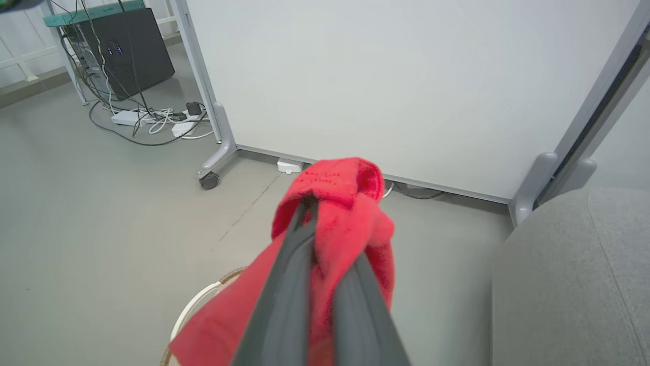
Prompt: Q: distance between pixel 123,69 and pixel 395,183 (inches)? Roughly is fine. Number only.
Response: 66

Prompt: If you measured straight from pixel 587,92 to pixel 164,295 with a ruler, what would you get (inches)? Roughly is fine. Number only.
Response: 40

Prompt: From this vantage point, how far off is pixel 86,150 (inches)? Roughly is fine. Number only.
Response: 44

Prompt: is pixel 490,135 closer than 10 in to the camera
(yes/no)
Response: no

